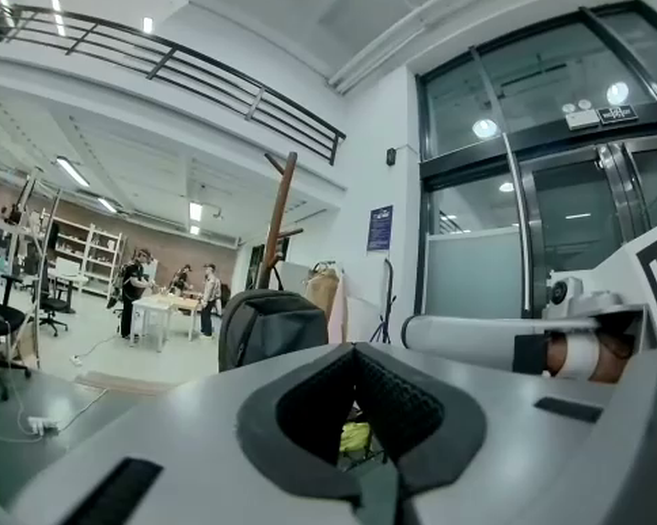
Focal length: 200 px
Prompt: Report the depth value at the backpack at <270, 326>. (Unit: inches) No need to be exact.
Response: 19in

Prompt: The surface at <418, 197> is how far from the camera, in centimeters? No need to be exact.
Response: 194cm

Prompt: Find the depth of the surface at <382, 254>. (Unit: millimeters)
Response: 1922mm

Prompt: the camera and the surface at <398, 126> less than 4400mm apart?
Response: Yes

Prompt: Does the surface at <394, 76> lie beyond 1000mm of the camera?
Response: Yes

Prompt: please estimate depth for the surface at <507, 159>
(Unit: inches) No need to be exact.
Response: 50in

